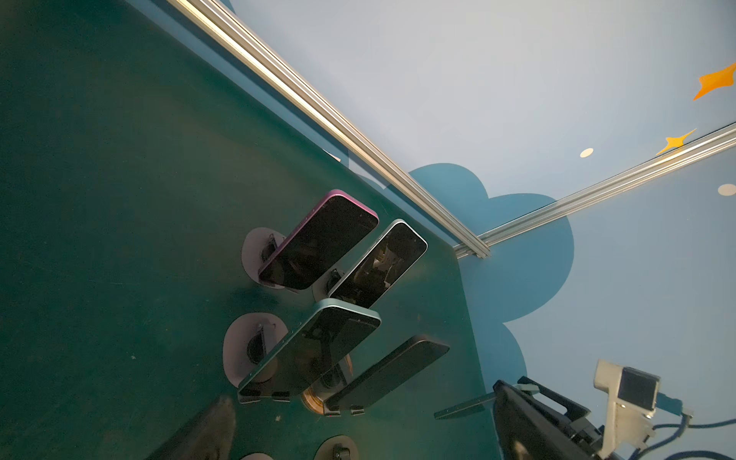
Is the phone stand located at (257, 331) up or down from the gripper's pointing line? down
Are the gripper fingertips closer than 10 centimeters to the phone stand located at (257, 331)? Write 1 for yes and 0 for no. 0
